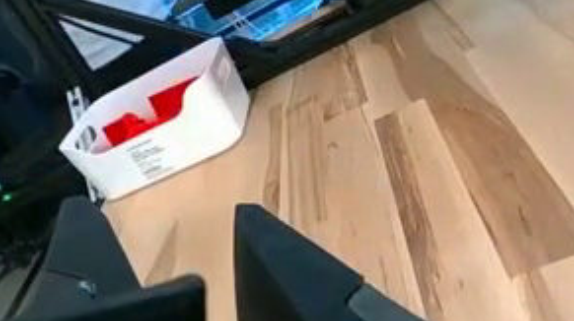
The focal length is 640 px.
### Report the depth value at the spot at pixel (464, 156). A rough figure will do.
45 centimetres

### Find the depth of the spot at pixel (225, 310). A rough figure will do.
43 centimetres

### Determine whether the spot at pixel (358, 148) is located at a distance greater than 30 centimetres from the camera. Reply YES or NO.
YES

